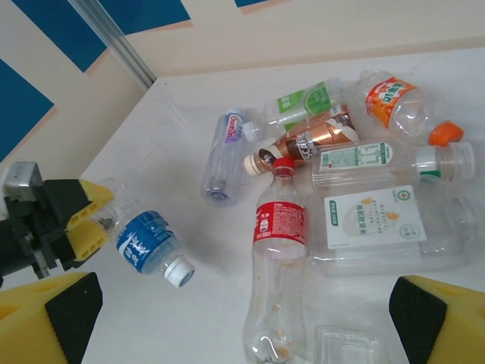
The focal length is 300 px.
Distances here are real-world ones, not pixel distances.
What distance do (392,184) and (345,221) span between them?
2.43 inches

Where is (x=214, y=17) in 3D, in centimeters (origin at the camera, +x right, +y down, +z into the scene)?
(-5.2, -32.7, 58.6)

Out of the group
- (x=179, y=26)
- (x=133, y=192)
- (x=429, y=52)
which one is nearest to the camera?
(x=429, y=52)

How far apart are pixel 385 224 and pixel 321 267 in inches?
3.23

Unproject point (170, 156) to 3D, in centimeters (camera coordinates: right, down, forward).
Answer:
(-13.9, -5.0, 58.9)

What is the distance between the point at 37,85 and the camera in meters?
0.660

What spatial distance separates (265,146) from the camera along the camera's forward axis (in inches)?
18.27

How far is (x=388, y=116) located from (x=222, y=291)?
0.986 ft

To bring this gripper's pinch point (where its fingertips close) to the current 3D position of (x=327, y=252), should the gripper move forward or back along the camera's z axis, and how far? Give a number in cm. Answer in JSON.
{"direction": "forward", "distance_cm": 19.8}

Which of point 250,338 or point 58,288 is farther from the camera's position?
point 250,338

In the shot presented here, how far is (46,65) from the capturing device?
0.667 meters

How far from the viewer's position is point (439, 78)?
413mm

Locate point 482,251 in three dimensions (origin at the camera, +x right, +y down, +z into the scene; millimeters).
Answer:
(229, 66, 279)

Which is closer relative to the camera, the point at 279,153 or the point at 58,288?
the point at 58,288

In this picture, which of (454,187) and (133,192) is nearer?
(454,187)

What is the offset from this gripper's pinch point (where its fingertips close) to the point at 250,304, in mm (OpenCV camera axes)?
(9, 94, 216)

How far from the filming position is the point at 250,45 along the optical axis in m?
0.601

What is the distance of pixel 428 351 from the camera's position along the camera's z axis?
0.252ft

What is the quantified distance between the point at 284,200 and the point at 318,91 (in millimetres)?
182

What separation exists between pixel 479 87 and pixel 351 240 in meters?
0.282

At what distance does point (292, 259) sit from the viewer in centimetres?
30.6

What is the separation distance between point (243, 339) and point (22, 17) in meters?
0.758

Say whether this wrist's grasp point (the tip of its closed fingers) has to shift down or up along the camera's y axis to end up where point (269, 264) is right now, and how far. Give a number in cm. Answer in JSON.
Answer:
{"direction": "down", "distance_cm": 5.1}

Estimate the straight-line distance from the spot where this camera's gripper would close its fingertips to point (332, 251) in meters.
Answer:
0.217

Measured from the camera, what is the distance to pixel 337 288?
0.317 metres

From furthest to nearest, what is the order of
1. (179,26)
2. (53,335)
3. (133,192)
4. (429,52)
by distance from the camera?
1. (179,26)
2. (133,192)
3. (429,52)
4. (53,335)

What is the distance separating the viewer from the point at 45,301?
7.1 cm
